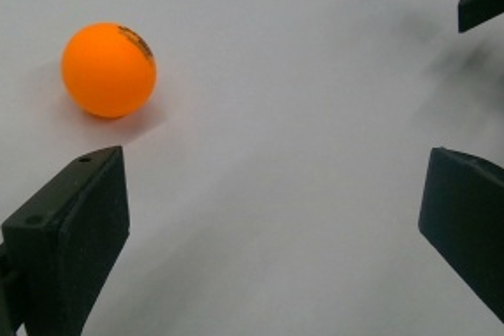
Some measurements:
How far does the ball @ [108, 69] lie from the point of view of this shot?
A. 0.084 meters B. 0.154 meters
B
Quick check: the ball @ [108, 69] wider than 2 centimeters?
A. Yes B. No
A
